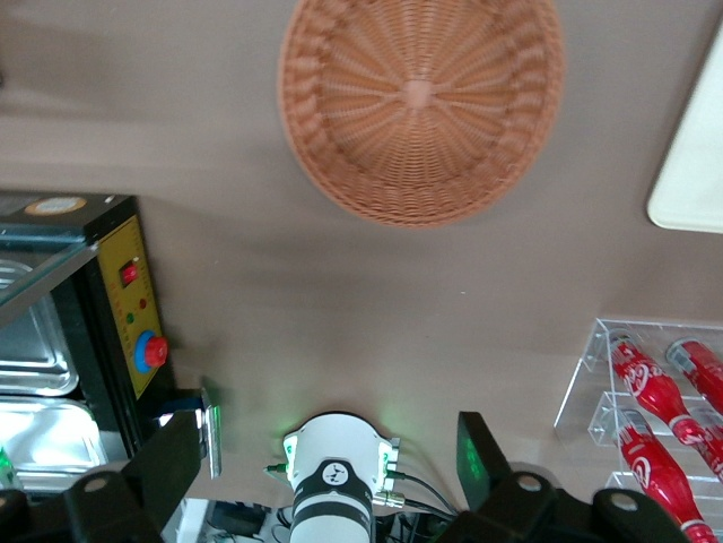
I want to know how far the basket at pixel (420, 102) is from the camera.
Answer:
19.5 inches
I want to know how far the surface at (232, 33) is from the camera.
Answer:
18.8 inches
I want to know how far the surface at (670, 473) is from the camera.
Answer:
20.6 inches
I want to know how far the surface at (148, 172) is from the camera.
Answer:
21.7 inches
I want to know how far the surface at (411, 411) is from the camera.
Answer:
28.9 inches
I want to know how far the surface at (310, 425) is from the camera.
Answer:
28.3 inches
